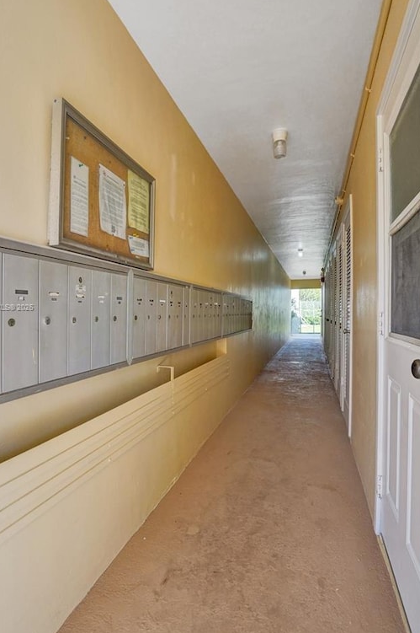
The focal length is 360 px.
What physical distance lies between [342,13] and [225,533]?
8.36 ft

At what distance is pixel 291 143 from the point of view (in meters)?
2.94

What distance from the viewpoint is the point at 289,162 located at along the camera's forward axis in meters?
3.34

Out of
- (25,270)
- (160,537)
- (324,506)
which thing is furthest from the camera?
(324,506)

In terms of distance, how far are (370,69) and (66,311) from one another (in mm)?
2079

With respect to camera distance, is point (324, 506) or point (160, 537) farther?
point (324, 506)

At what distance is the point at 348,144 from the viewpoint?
9.82 feet

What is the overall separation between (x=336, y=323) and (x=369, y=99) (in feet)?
11.0

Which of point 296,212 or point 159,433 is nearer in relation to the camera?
point 159,433

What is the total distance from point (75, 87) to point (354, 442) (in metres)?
2.82

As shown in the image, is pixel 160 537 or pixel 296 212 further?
pixel 296 212

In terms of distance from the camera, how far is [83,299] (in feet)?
4.24

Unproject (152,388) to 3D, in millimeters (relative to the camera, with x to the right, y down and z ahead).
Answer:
(-326, 407, 2035)

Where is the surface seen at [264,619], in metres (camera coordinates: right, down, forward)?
(0.20, 1.10, 1.35)

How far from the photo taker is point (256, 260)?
5840 millimetres

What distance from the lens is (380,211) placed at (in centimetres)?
184

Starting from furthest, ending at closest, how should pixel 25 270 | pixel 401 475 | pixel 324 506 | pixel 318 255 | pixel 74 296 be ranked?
pixel 318 255
pixel 324 506
pixel 401 475
pixel 74 296
pixel 25 270

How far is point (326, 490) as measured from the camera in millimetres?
2311

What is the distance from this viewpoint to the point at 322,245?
7.69 metres

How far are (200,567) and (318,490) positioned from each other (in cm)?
102

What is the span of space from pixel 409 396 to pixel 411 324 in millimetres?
271

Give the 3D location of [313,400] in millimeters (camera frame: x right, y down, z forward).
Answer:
(1272, 1035, 4554)

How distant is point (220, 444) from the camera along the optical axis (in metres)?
3.02
